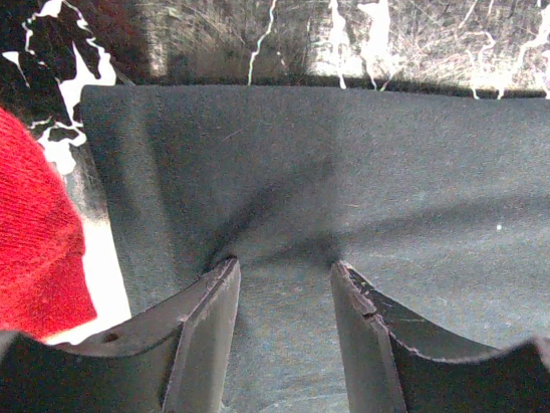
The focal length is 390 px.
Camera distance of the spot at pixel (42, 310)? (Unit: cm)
8.7 cm
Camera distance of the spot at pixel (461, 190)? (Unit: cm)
14.2 cm
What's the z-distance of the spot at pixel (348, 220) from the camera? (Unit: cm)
14.5 cm
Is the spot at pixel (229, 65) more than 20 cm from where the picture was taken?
no
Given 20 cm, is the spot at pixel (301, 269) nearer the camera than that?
yes
